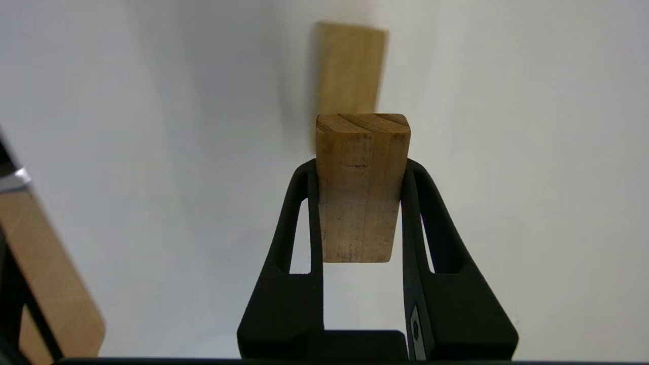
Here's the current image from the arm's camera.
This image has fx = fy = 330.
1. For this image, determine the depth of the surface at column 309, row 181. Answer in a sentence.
The distance between the lens and the surface at column 309, row 181 is 11.6 centimeters.
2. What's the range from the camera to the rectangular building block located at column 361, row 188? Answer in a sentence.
The rectangular building block located at column 361, row 188 appears at a camera distance of 12.0 centimeters.
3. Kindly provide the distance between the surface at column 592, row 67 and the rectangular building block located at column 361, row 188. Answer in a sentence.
Measured point to point, the surface at column 592, row 67 and the rectangular building block located at column 361, row 188 are 17.1 centimeters apart.
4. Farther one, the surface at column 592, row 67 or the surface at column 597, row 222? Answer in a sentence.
Comparing the surface at column 597, row 222 and the surface at column 592, row 67, the more distant object is the surface at column 597, row 222.
